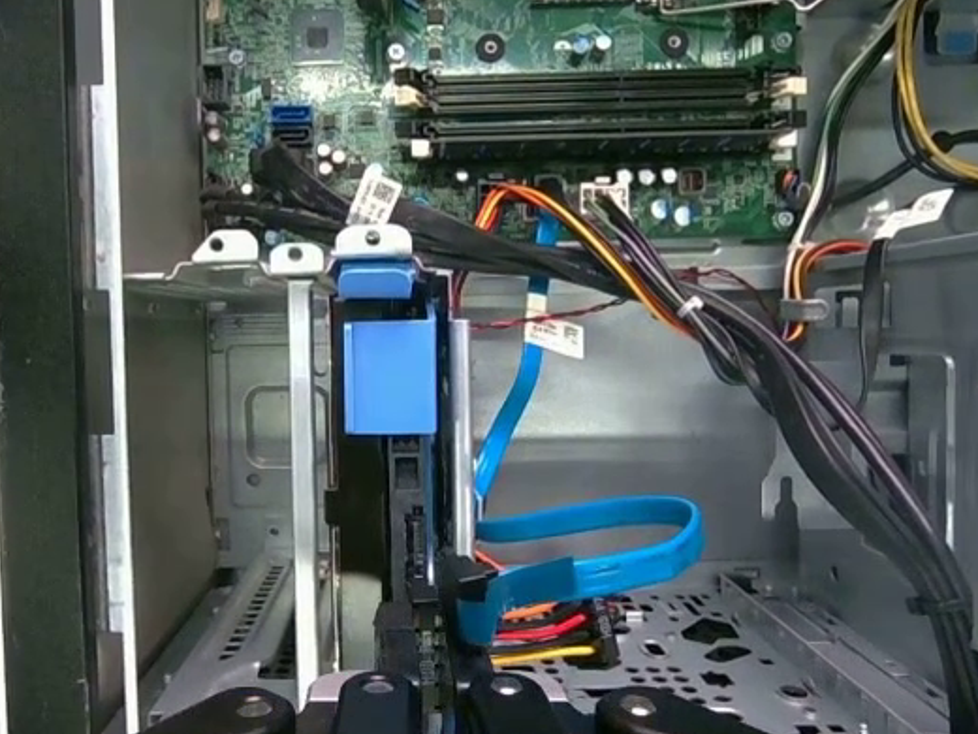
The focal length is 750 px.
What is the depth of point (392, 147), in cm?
31.0
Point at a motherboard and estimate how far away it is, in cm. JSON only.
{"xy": [457, 40], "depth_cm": 30.9}
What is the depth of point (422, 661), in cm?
13.5
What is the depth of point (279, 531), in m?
0.329
